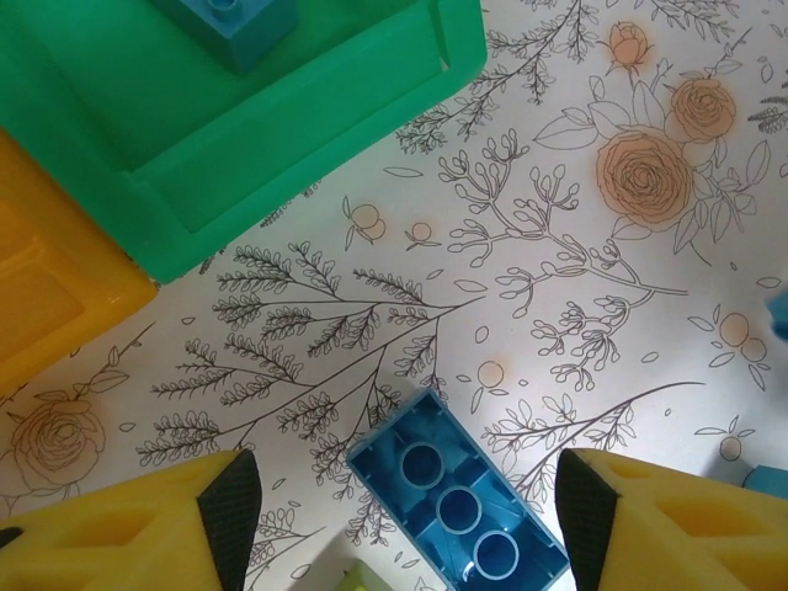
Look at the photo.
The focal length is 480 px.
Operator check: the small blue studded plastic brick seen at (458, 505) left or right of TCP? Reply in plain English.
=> Right, that's it.
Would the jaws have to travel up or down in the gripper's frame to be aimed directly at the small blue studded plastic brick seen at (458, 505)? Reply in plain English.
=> Move down.
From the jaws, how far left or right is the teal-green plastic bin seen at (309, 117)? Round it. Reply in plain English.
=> 1 inch to the left, roughly.
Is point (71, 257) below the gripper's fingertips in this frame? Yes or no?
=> No.
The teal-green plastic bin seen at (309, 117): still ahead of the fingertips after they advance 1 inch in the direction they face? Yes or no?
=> Yes.
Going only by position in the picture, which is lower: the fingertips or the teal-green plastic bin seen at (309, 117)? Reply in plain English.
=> The fingertips are lower in the picture.
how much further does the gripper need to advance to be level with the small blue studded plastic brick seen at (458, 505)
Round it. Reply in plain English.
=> 1 inch forward.
